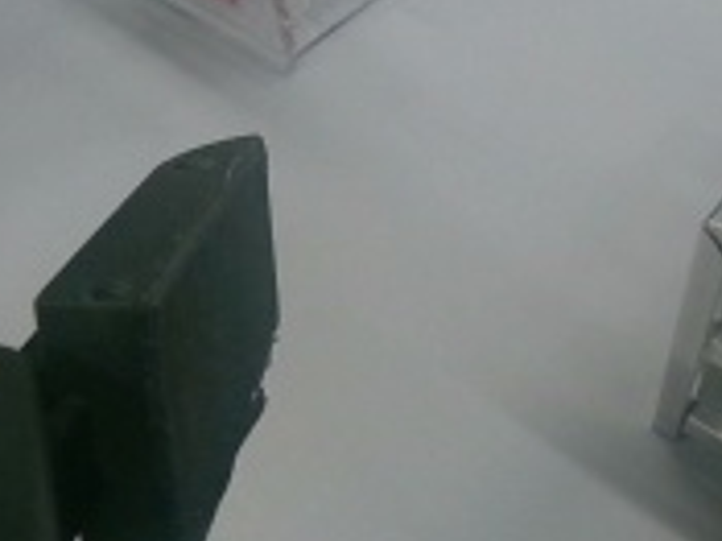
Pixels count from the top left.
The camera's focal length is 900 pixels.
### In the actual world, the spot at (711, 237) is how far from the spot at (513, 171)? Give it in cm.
11 cm.

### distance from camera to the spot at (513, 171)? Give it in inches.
10 in.

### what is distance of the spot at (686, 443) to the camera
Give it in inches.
8 in.

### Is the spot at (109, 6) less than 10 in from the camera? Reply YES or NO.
NO.

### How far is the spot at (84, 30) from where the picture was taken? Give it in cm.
31 cm.

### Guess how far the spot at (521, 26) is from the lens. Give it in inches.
11 in.

